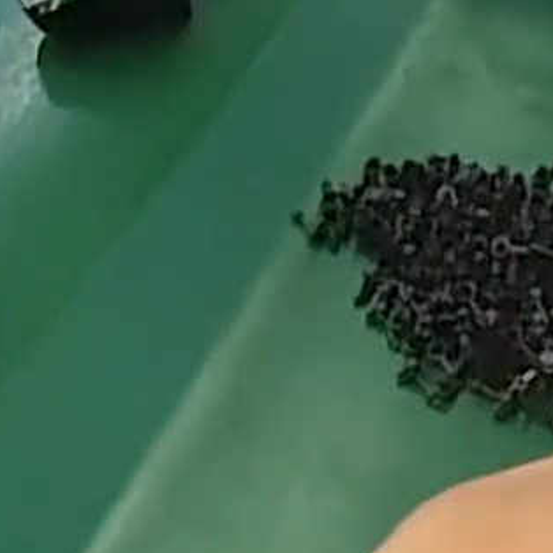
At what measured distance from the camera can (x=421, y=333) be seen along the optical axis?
0.369m

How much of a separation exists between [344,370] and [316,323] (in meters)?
0.022

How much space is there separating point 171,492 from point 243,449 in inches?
0.96

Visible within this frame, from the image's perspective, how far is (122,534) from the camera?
0.329m

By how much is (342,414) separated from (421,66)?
0.550 ft

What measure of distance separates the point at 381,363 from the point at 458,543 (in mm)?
166

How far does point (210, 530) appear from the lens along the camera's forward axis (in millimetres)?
330

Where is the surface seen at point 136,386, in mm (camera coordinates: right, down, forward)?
(-43, 34, 381)

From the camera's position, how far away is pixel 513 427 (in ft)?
1.151

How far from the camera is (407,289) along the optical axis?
1.231 ft

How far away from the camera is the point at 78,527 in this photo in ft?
1.103

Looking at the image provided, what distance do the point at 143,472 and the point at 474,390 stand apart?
0.322 feet

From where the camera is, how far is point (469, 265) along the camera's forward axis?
0.376 m

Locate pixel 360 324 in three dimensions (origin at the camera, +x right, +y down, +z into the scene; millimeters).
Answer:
(26, 15, 383)

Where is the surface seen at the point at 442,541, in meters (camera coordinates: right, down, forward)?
(0.029, 0.045, 0.210)

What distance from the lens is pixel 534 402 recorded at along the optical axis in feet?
1.156

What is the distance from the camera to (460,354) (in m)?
0.363

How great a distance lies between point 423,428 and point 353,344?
1.45 inches
